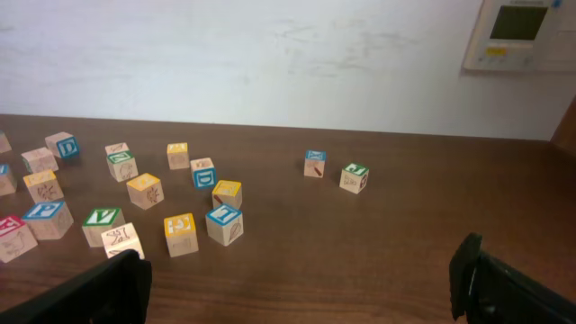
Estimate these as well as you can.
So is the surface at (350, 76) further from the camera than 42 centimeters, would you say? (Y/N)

Y

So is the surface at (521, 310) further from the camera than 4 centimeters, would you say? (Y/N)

Y

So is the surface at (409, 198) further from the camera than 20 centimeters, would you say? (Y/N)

Y

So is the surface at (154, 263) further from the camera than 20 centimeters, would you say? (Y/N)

Y

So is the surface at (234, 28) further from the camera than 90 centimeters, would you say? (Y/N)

N

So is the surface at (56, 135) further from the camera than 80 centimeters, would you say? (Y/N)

N

